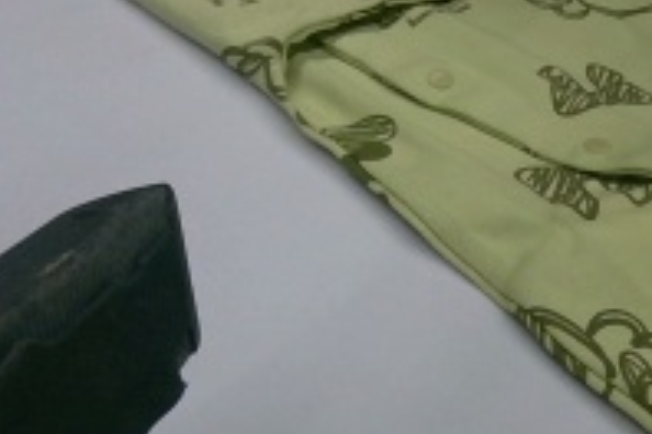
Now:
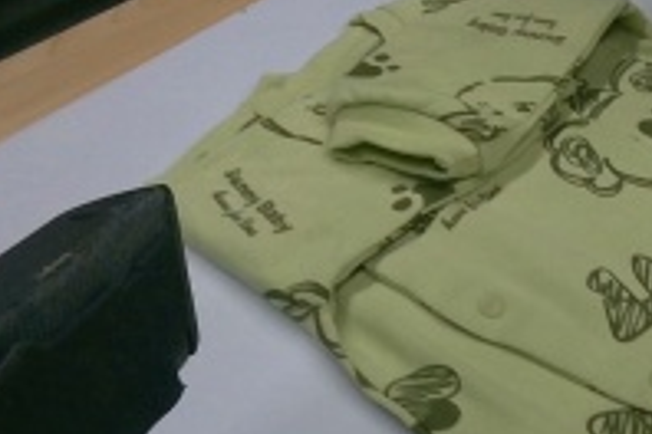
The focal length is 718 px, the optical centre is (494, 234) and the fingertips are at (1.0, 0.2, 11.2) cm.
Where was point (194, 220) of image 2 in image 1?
out of view
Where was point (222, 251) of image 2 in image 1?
[189, 19]
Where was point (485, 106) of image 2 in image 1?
out of view
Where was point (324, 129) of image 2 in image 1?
out of view
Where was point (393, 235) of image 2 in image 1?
[355, 15]
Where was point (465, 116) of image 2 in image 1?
out of view
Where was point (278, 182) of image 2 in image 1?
out of view
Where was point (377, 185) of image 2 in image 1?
out of view
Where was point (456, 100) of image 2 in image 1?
out of view
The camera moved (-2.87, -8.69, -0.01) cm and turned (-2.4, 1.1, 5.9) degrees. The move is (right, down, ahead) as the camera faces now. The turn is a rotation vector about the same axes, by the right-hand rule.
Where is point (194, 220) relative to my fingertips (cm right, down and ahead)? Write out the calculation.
Same point in image 1: out of view, so can't triangulate
Depth ~ 27.3 cm
Right of the camera = (x - centre x) * depth / focal length = (194 - 494) * 27.3 / 718 = -11.4 cm
Down from the camera = (y - centre y) * depth / focal length = (220 - 234) * 27.3 / 718 = -0.5 cm
Offset = (right, down, depth) - fingertips = (-11.4, -0.5, 27.3) - (1.0, 0.2, 11.2) = (-12.4, -0.7, 16.1) cm
Is that point where the fingertips would close? no
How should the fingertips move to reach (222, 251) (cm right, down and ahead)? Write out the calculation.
Same point in image 1: (189, 19)
Lens distortion: small
Without the rotation = (189, 19) rotated by (2.4, -1.1, -5.9) degrees = (146, 18)
Shift in y = 18 - 251 = -233 px
Pixels from centre = 18 - 234 = -216 px
Depth = (focal length * move down - pixels from centre * move ahead) / shift = (718 * (-8.69) - (-216) * (-0.01)) / (-233) = (-6239.42 - 2.16) / (-233) = -6241.58 / (-233) = 26.8 cm
Right of the camera = (x - centre x) * depth / focal length = (222 - 494) * 26.8 / 718 = -10.2 cm
Down from the camera = (y - centre y) * depth / focal length = (251 - 234) * 26.8 / 718 = 0.6 cm
Offset = (right, down, depth) - fingertips = (-10.2, 0.6, 26.8) - (1.0, 0.2, 11.2) = (-11.2, 0.4, 15.6) cm
Is that point where the fingertips would close? no
